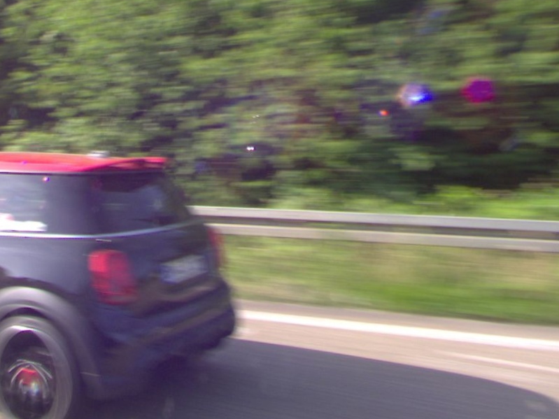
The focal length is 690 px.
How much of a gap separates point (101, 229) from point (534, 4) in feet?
31.9

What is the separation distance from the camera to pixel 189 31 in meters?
12.7

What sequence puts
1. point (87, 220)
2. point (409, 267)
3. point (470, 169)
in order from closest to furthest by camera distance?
point (87, 220)
point (409, 267)
point (470, 169)

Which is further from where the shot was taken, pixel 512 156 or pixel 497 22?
pixel 512 156

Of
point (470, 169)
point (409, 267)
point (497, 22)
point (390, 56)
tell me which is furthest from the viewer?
point (390, 56)

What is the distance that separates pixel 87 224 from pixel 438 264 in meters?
4.83

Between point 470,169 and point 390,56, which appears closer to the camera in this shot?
point 470,169

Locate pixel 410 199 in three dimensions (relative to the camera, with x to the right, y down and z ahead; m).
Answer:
(1.97, -0.18, 11.41)

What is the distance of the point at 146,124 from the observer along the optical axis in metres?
14.0

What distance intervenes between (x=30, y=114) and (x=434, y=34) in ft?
29.3

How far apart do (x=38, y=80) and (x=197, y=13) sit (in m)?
4.02

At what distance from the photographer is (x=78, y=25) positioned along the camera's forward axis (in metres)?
13.1

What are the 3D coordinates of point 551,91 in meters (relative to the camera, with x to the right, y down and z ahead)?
(4.25, -1.85, 12.02)

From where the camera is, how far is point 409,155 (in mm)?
11384

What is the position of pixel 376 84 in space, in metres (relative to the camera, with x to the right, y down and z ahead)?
(1.49, -1.91, 11.30)

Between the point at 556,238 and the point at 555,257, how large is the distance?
408 millimetres

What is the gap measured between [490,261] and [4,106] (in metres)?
10.9

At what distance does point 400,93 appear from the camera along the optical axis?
1100 centimetres

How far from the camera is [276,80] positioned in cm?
1188

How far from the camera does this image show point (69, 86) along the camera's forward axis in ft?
45.0

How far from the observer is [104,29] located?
12.3 meters

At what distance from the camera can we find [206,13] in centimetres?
1458

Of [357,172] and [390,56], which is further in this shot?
[390,56]
